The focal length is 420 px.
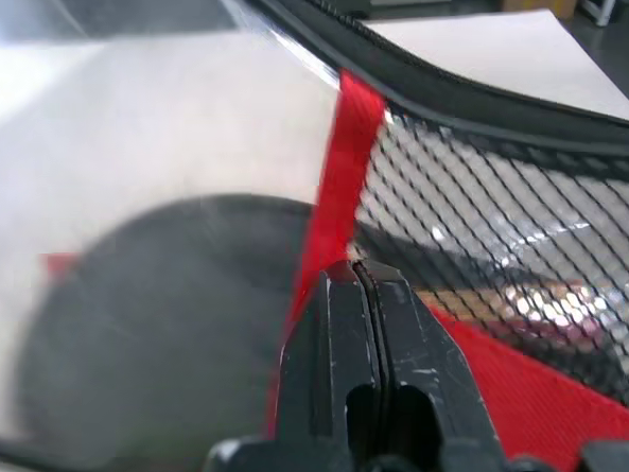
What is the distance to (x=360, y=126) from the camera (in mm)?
100

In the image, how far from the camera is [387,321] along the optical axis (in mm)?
69

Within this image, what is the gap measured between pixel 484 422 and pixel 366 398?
0.017 meters

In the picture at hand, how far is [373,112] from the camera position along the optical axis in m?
0.094

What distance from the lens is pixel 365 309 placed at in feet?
0.235

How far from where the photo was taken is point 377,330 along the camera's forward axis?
2.69 inches

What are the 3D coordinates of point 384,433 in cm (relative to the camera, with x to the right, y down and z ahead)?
(1.1, 3.0, 6.3)

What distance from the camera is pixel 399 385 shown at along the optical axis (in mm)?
61

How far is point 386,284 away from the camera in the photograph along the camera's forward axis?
0.255ft

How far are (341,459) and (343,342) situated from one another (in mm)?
17

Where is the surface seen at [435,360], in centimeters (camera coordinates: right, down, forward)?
(1.9, 1.9, 6.4)

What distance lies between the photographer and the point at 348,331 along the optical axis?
6.7 centimetres

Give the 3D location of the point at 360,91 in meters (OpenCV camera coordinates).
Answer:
(0.010, -0.032, 0.092)

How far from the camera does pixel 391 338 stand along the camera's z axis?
0.218 feet
